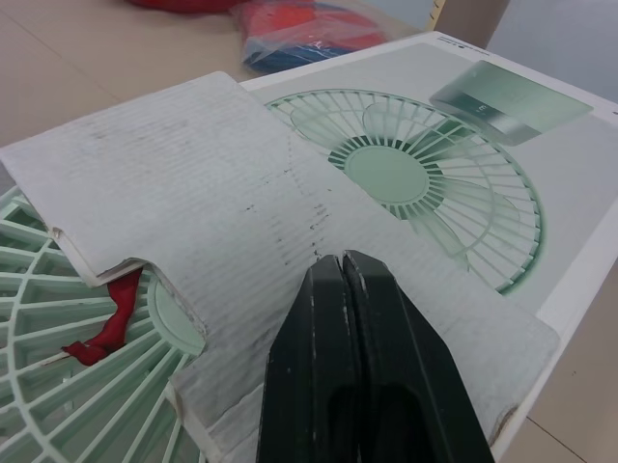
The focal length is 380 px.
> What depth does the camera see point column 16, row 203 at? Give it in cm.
11.0 centimetres.
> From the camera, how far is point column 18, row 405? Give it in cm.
About 8.6 centimetres.
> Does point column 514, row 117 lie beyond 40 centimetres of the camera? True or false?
false
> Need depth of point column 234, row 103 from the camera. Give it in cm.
It's about 14.6 centimetres away.
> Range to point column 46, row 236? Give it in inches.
4.2 inches.
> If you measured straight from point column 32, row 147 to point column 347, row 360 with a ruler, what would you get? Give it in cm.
Just about 11.7 centimetres.
